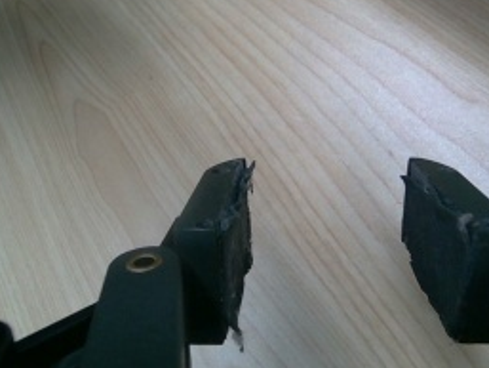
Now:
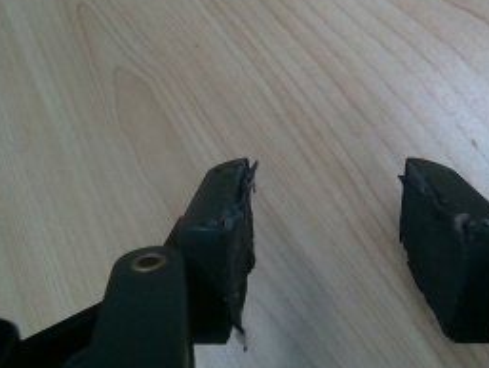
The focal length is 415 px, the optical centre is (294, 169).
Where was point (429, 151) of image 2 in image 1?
[354, 162]
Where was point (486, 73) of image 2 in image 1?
[398, 94]
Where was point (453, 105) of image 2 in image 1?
[373, 122]
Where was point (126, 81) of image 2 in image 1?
[85, 112]
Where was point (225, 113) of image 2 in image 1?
[177, 137]
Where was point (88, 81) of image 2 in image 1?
[49, 113]
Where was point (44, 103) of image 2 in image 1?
[6, 136]
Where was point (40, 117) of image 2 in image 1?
[2, 148]
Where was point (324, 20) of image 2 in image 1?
[263, 52]
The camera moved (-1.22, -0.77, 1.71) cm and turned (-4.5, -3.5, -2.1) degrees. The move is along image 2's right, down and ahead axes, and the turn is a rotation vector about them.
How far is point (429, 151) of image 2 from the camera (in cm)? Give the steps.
Match in image 1: (354, 162)
Lens distortion: small
Without the rotation = (354, 162) rotated by (4.5, 3.5, 2.1) degrees = (381, 132)
Shift in x = 381 - 429 = -48 px
Pixels from centre = 381 - 294 = 87 px
Depth = (focal length · move right - pixels from centre · move ahead) / shift = (415 · (-1.22) - 87 · 1.71) / (-48) = (-506.3 - 148.77) / (-48) = -655.07 / (-48) = 13.6 cm
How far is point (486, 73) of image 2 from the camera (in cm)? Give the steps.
Match in image 1: (398, 94)
Lens distortion: small
Without the rotation = (398, 94) rotated by (4.5, 3.5, 2.1) degrees = (431, 63)
Shift in x = 431 - 486 = -55 px
Pixels from centre = 431 - 294 = 137 px
Depth = (focal length · move right - pixels from centre · move ahead) / shift = (415 · (-1.22) - 137 · 1.71) / (-55) = (-506.3 - 234.27) / (-55) = -740.57 / (-55) = 13.5 cm
